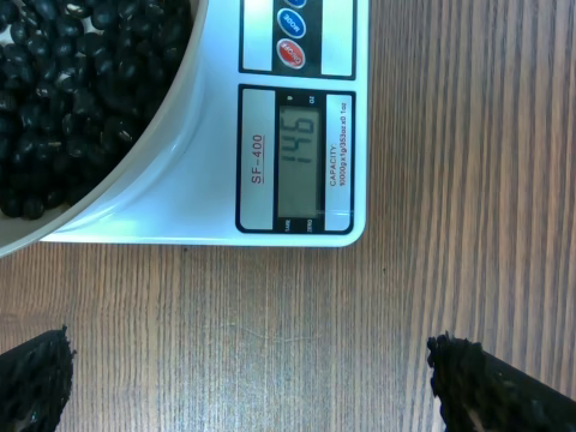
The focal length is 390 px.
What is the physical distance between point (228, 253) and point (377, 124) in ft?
0.332

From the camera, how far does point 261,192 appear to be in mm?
178

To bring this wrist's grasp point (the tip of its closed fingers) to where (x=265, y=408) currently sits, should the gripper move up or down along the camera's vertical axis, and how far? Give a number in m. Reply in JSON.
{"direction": "down", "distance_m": 0.065}

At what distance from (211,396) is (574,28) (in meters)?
0.268

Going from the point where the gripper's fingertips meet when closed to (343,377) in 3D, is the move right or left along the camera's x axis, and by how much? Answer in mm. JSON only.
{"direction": "right", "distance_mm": 36}

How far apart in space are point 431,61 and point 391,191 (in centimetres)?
7.0

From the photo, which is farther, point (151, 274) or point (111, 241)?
point (151, 274)

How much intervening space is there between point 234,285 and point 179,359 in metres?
0.048

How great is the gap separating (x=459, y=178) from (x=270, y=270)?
108mm

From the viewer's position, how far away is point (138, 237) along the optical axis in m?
0.171

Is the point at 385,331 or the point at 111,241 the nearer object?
the point at 111,241

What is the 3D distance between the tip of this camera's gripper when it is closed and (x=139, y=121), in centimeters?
8.9

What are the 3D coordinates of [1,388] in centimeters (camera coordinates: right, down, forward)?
(-5.3, 3.2, 6.7)

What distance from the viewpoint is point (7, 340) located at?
0.189 metres

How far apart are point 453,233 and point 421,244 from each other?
0.017 metres

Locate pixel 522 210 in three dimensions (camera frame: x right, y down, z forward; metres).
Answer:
(0.121, -0.003, 0.209)

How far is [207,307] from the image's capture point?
0.645 feet

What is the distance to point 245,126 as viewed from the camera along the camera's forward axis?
0.580 feet

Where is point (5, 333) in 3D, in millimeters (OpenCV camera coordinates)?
(-146, 60, 189)

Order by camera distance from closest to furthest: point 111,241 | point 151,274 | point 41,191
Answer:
point 41,191
point 111,241
point 151,274

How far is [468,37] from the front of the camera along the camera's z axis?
8.17 inches

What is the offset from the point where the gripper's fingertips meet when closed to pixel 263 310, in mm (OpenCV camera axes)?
(-5, 14, 104)

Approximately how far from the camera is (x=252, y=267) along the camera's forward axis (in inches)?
7.81

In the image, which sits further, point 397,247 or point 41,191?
point 397,247

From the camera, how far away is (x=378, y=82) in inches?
8.03

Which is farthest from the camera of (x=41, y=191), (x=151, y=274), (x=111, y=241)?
(x=151, y=274)

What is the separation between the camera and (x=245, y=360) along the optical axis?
0.649ft
